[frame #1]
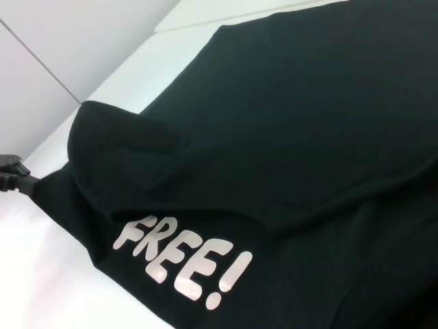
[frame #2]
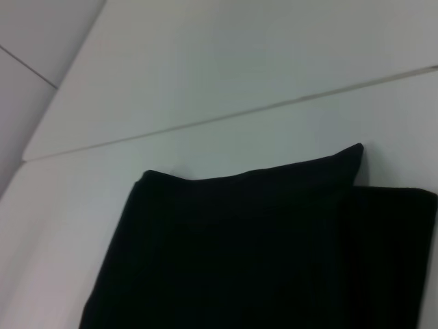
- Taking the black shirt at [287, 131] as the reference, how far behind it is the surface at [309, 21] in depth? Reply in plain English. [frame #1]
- How much farther the surface at [309, 21] is than the black shirt at [287, 131] from the camera: 13.2 cm.
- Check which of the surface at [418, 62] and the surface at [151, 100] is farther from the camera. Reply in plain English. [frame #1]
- Between the surface at [418, 62] and the surface at [151, 100], the more distant from the lens is the surface at [151, 100].
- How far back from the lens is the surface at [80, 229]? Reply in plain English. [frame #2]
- The surface at [80, 229] appears at a camera distance of 50.2 cm.
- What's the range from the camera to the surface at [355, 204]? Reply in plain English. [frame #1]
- The surface at [355, 204] sits 29.9 cm from the camera.
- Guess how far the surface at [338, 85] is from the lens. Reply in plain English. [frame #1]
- The camera sees the surface at [338, 85] at a depth of 40.8 cm.
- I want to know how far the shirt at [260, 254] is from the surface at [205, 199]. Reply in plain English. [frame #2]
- The vector from the shirt at [260, 254] to the surface at [205, 199] has a length of 9.2 cm.
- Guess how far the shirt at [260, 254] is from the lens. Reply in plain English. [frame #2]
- The camera is separated from the shirt at [260, 254] by 31.1 cm.
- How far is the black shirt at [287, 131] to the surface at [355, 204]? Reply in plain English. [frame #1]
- A string stretched from the black shirt at [287, 131] to the surface at [355, 204] would measure 12.5 cm.
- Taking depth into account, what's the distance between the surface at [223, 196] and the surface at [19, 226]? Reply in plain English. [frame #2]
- The segment joining the surface at [223, 196] and the surface at [19, 226] has a length of 38.8 cm.
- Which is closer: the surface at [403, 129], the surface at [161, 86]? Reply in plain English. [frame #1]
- Of the surface at [403, 129] and the surface at [161, 86], the shallower in depth is the surface at [403, 129].
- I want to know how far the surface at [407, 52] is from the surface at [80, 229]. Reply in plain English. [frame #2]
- distance from the surface at [407, 52] to the surface at [80, 229] is roughly 39.7 cm
